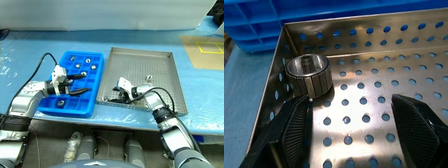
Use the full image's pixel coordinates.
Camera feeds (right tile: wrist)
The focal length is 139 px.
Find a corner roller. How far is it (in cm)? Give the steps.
Location: (309, 75)
Edge pixels: (304, 54), (315, 98)
Span in pixels = sqrt((315 - 304)^2 + (98 - 54)^2) = 45 px
Physical span ≈ 3.3 cm
Depth = focal length * physical span / span in pixels = 139 * 3.3 / 45 = 10.2 cm
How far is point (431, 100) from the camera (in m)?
0.11
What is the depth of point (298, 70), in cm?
10.1
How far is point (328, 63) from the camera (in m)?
0.10
